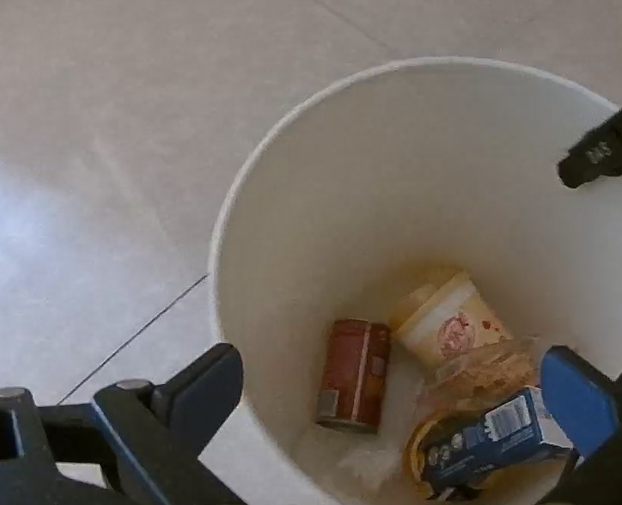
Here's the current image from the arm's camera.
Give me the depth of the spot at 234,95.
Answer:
The estimated depth of the spot at 234,95 from the camera is 0.604 meters.
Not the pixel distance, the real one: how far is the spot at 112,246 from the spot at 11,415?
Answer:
Between the spot at 112,246 and the spot at 11,415, the distance is 0.493 meters.
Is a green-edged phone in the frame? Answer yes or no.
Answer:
no
